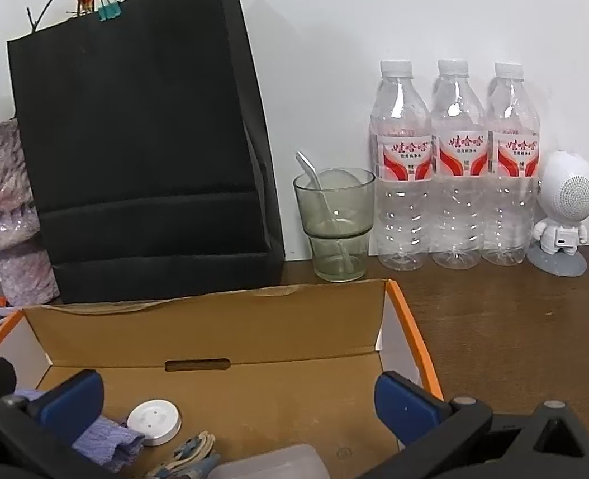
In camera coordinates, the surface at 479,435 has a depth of 3.0 inches.
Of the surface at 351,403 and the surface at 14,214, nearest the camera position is the surface at 351,403.
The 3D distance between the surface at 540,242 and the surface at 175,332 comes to 17.0 inches.
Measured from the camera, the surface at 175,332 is 13.0 inches away.
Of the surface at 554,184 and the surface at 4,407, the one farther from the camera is the surface at 554,184.
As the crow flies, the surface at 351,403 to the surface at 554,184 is 12.9 inches.
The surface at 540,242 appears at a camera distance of 17.9 inches.
